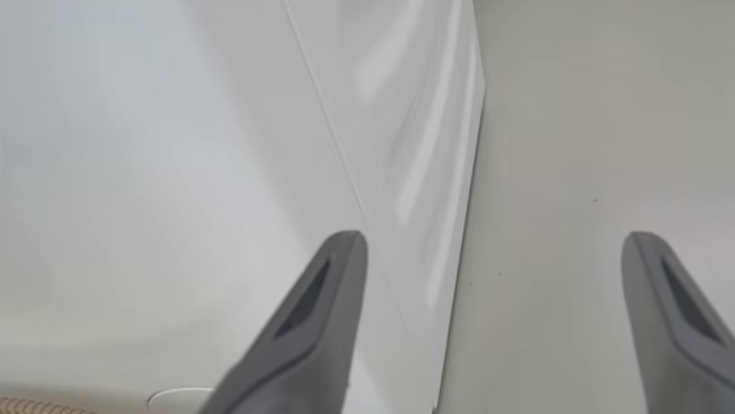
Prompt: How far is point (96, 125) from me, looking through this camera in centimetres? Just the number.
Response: 23.4

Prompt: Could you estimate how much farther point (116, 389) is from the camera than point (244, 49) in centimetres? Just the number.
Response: 19.8

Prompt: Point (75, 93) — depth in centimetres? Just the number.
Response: 22.4

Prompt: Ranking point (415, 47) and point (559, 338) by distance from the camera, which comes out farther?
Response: point (559, 338)

